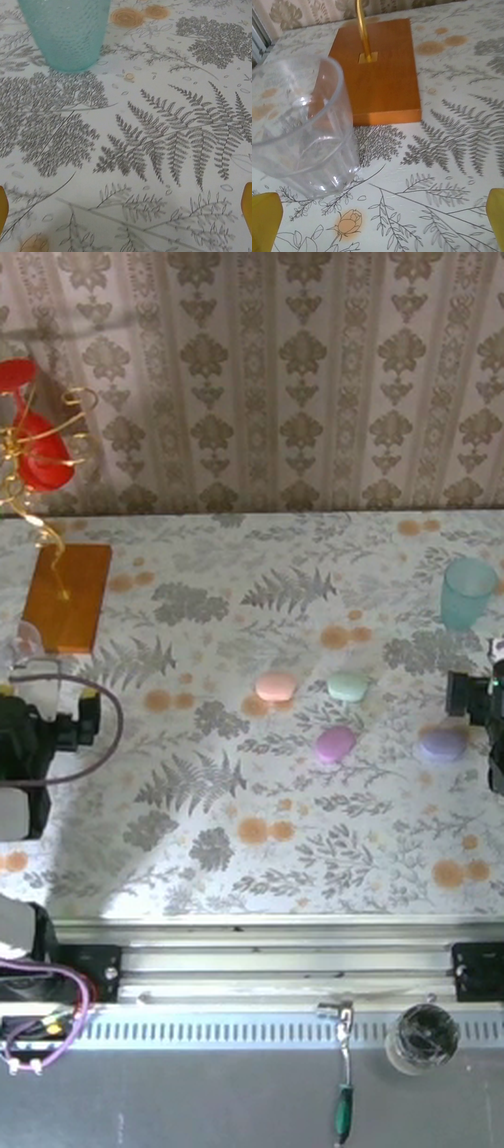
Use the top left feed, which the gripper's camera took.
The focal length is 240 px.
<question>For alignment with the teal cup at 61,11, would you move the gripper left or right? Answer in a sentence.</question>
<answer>With respect to the fingers, the teal cup at 61,11 is located on the left.</answer>
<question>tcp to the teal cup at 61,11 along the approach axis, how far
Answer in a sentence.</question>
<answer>Looking down the gripper's axis, the fingertips are behind the teal cup at 61,11 by 10.5 centimeters.</answer>
